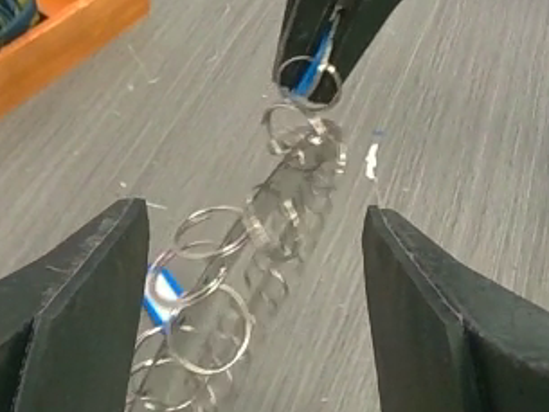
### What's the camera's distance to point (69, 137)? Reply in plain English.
In this image, the depth of point (69, 137) is roughly 471 millimeters.

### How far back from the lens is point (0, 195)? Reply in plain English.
The camera is separated from point (0, 195) by 439 millimeters.

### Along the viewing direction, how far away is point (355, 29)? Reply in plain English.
Measured from the camera, point (355, 29) is 170 millimeters away.

